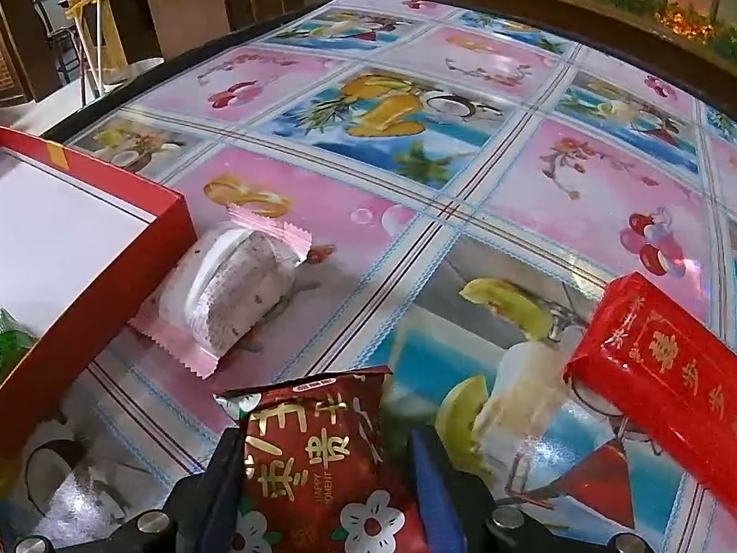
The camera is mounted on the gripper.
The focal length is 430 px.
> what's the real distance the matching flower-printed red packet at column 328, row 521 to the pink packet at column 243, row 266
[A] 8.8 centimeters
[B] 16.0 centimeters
A
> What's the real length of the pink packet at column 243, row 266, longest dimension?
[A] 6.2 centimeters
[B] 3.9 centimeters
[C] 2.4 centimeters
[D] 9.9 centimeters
A
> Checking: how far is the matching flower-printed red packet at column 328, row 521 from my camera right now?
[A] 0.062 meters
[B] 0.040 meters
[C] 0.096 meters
C
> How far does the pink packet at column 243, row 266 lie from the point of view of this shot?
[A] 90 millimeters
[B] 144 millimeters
B
